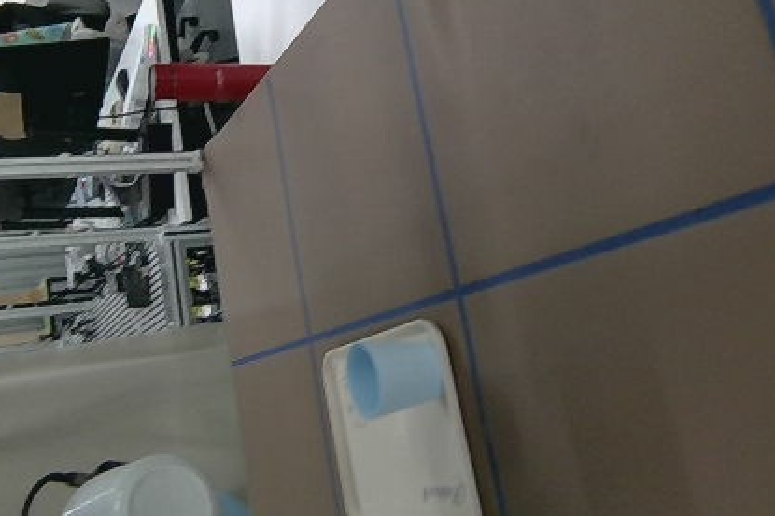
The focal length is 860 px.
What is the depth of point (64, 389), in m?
1.994
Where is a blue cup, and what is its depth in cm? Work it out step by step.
Pixel: (393, 376)
Edge pixels: (348, 379), (443, 379)
Span in pixels = 443 - 348 = 95 px
Real span ~ 9.5 cm
Distance = focal length * real span / span in pixels = 860 * 9.5 / 95 = 86.0 cm
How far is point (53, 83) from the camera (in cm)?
234.1
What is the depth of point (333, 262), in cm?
110.7
